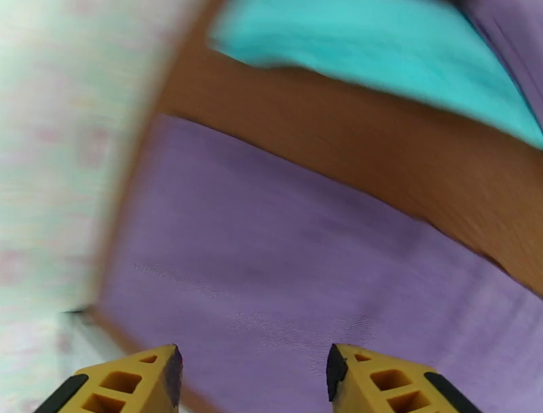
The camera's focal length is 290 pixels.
> Which one is closer to the lens, the surface at x=284, y=150 or the surface at x=119, y=316, in this image?
(A) the surface at x=119, y=316
(B) the surface at x=284, y=150
B
> Need the closer of the teal folded garment at x=380, y=55 and the purple fabric at x=271, y=272 to the camera.
(A) the teal folded garment
(B) the purple fabric
A
> In the actual world, the surface at x=284, y=150 is how far from the purple fabric at x=271, y=272?
(A) 3 inches
(B) 2 inches
(C) 5 inches
(D) 1 inch
A
